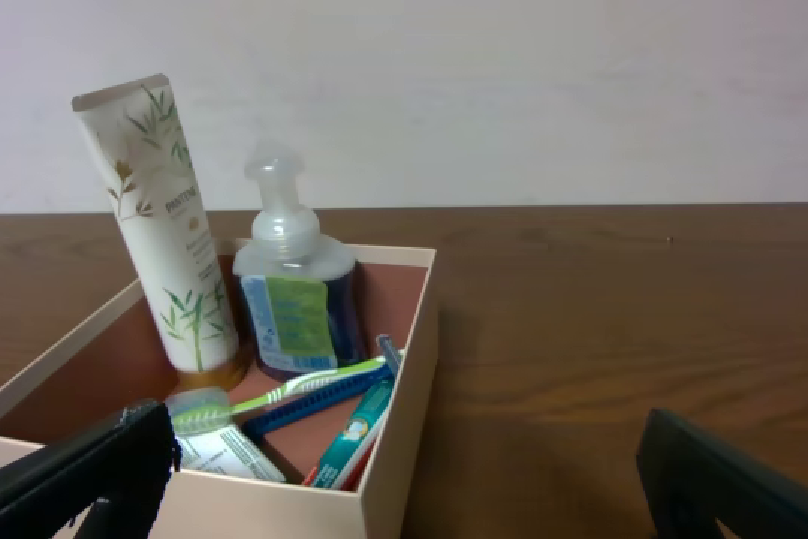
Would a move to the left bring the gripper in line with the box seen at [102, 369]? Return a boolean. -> true
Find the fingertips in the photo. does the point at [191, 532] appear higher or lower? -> lower
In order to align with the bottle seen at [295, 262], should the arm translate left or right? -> left
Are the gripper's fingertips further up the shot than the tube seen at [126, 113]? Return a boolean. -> false
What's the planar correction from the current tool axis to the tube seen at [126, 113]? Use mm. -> 148 mm left, 39 mm up
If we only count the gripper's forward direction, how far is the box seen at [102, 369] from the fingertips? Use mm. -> roughly 164 mm
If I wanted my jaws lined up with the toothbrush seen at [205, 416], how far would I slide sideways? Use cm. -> 11.2 cm left
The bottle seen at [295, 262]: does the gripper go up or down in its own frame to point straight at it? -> down
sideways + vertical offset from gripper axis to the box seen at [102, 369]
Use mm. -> 179 mm left, 104 mm down
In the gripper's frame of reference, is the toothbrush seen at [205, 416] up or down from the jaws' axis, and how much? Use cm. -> 12.1 cm down
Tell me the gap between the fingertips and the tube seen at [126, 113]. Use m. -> roughly 0.249 m
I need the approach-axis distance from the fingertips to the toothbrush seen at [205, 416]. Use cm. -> roughly 14.3 cm
